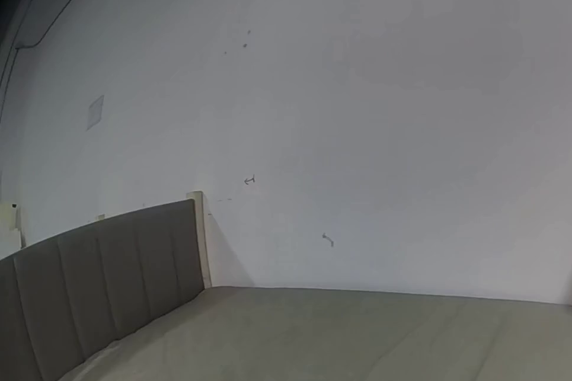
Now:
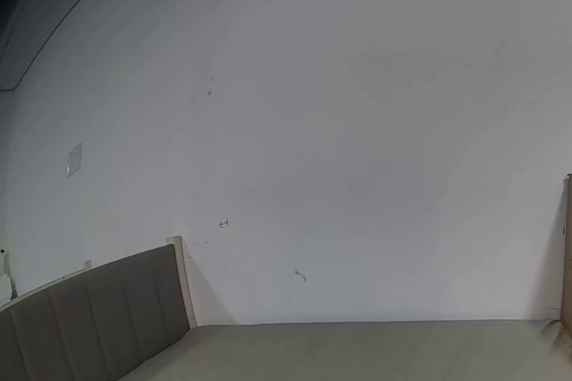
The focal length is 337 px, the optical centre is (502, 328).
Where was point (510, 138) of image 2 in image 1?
[562, 117]
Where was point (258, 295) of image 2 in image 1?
[280, 257]
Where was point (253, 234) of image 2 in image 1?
[281, 194]
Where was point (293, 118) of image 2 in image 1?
[333, 76]
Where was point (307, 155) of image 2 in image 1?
[346, 114]
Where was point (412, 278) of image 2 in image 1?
[448, 251]
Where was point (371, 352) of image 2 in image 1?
[403, 324]
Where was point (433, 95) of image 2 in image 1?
[485, 64]
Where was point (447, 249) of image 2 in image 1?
[487, 224]
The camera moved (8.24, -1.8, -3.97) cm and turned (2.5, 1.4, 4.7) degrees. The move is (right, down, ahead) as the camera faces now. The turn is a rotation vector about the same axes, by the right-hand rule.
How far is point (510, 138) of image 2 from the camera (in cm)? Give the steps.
Match in image 1: (562, 117)
Lens distortion: too large to triangulate
Depth by eye ≈ 96.3 cm
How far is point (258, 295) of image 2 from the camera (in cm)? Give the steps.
Match in image 1: (280, 257)
Lens distortion: too large to triangulate
Depth by eye ≈ 105.1 cm
